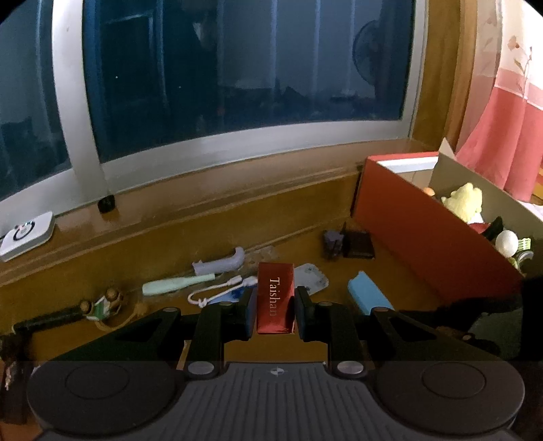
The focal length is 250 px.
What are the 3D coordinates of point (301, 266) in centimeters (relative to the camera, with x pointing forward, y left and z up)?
(32.8, -3.2, -4.4)

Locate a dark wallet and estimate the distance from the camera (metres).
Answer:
(356, 243), 0.374 metres

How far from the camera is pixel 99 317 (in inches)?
9.18

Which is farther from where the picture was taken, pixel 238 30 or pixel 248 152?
pixel 248 152

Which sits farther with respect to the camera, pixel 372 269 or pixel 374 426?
pixel 372 269

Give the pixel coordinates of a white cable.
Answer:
(202, 302)

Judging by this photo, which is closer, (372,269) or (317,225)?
(372,269)

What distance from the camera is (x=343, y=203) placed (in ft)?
1.352

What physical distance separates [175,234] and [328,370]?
261 mm

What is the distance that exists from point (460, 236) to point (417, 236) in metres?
0.070

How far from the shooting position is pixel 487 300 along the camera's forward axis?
0.168m

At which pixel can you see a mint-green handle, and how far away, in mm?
(176,285), 293 mm

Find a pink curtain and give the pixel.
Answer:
[502, 136]

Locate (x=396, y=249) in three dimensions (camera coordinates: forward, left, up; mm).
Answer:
(357, -182, -25)

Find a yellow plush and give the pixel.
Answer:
(463,200)

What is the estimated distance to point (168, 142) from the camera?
322 mm

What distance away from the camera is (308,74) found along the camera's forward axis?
368mm

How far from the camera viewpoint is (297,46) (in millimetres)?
328

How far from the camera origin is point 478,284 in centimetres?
23.0

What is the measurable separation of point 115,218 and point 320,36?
42.1 centimetres

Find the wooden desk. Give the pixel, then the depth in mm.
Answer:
(305,249), 370 mm

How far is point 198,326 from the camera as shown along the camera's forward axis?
8.3 cm

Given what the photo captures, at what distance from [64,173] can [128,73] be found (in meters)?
0.171
